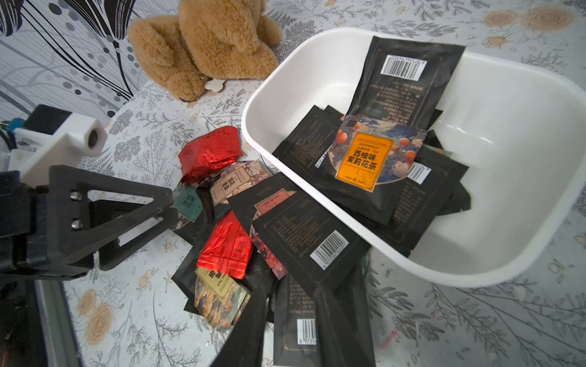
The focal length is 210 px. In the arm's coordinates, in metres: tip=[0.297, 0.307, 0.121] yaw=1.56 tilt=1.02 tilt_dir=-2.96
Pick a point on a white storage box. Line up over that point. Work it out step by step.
White storage box: pixel (509, 125)
Where the gripper would land: (325, 306)
Offset right in the image ~ 0.167 m
Offset up in the image ~ 0.121 m
Image right, in the arm's axes = (cos(yaw), sin(yaw)) = (cos(1.56), sin(1.56)) = (0.011, 1.000)
Image up, in the arm's axes = (-sin(yaw), cos(yaw)) = (-1.000, 0.011)
Move = offset right * image right + offset up * image up = 0.167 * (0.011, 1.000) + 0.121 * (-1.000, 0.011) = (-0.119, 0.168) m
New position = tip + move = (0.297, 0.307) + (-0.119, 0.168) = (0.178, 0.475) m
Length of the move = sqrt((-0.119)**2 + 0.168**2) = 0.206 m
Lined up to begin with (within 0.02 m)? 0.206 >= 0.02, so no
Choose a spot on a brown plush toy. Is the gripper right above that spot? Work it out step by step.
Brown plush toy: pixel (161, 54)
Where the gripper would land: (325, 306)
Offset right in the image ~ -0.198 m
Offset up in the image ~ 0.294 m
Image right, in the arm's axes = (cos(yaw), sin(yaw)) = (cos(1.56), sin(1.56)) = (0.011, 1.000)
Image up, in the arm's axes = (-sin(yaw), cos(yaw)) = (-1.000, 0.011)
Move = offset right * image right + offset up * image up = -0.198 * (0.011, 1.000) + 0.294 * (-1.000, 0.011) = (-0.296, -0.195) m
New position = tip + move = (0.297, 0.307) + (-0.296, -0.195) = (0.001, 0.112) m
Length of the move = sqrt((-0.296)**2 + (-0.195)**2) = 0.354 m
Lined up (within 0.02 m)? 0.354 >= 0.02, so no
